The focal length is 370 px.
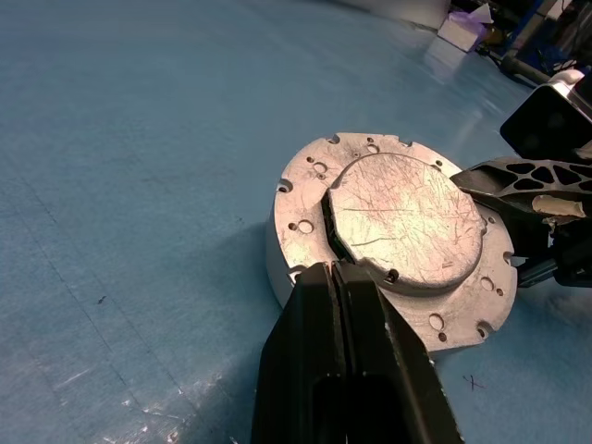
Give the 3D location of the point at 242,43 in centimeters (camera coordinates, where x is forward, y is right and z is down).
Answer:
(31.2, -4.7, -15.9)

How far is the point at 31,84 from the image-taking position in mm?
169

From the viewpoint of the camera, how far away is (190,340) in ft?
0.38

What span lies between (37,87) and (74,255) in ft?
0.34

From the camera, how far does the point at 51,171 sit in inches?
5.44

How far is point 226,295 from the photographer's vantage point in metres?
0.13

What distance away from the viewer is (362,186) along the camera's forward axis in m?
0.12

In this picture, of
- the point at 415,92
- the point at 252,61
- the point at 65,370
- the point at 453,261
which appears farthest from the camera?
the point at 415,92

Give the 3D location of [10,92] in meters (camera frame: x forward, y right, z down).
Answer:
(0.160, -0.129, -0.061)

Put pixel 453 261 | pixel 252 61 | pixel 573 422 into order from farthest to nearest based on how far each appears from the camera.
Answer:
pixel 252 61 → pixel 573 422 → pixel 453 261

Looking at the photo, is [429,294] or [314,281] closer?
[314,281]

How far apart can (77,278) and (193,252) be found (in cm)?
4.0

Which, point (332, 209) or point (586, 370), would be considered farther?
point (586, 370)

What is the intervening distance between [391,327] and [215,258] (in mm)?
89

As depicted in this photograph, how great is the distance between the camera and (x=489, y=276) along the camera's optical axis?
12.9 centimetres

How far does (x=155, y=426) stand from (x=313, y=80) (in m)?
0.29

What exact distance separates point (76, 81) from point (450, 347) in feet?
0.69

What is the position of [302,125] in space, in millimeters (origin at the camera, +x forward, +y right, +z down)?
(249, 3, -70)

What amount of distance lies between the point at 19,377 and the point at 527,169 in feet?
0.62

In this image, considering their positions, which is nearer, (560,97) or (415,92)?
(560,97)

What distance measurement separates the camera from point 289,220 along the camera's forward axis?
117mm

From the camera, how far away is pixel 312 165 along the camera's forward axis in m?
0.13

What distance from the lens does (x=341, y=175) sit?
0.413 ft
